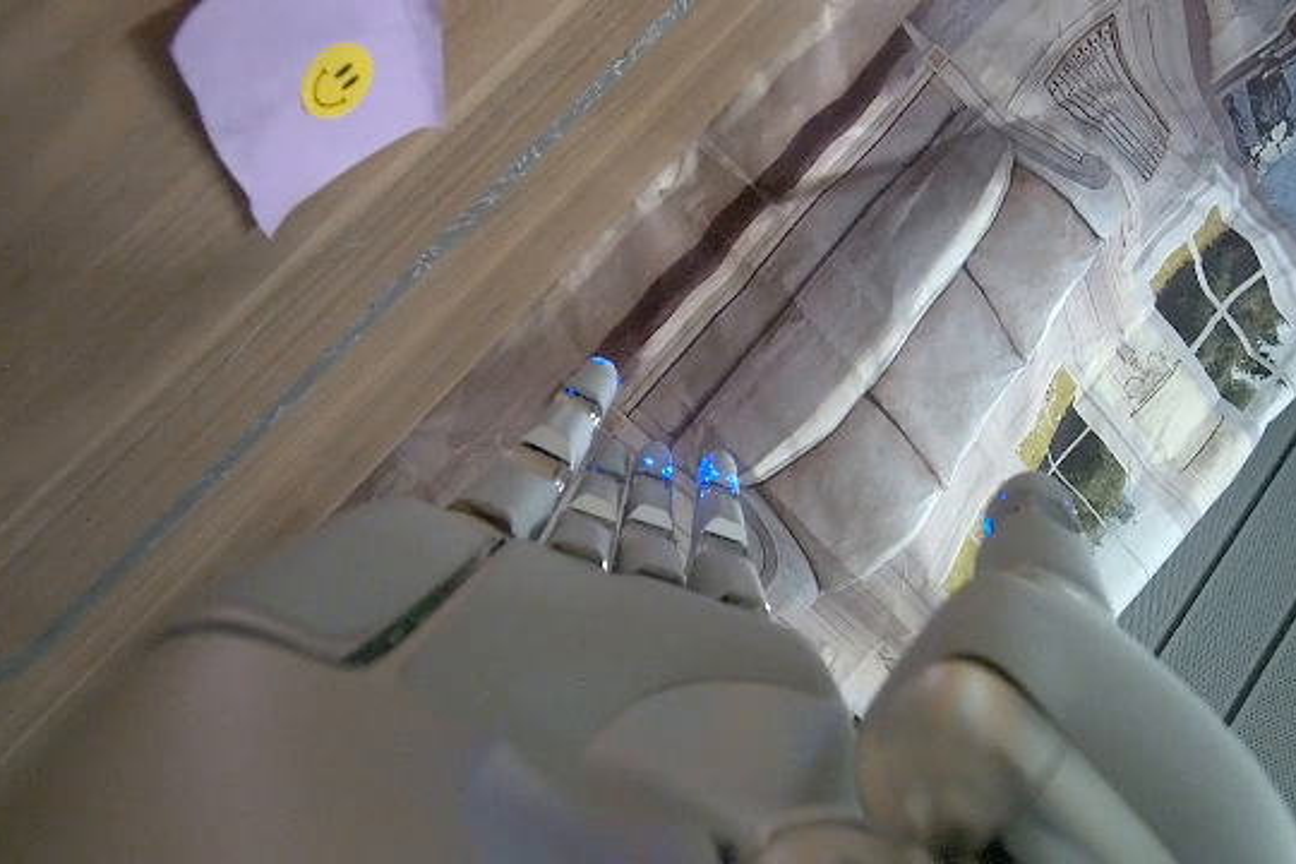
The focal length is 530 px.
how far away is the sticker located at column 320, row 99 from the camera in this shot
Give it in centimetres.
From the viewpoint of this photo, the sticker located at column 320, row 99 is 16.1 centimetres away.
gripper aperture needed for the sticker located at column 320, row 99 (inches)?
A gripper closing on the sticker located at column 320, row 99 needs an opening of about 0.8 inches.
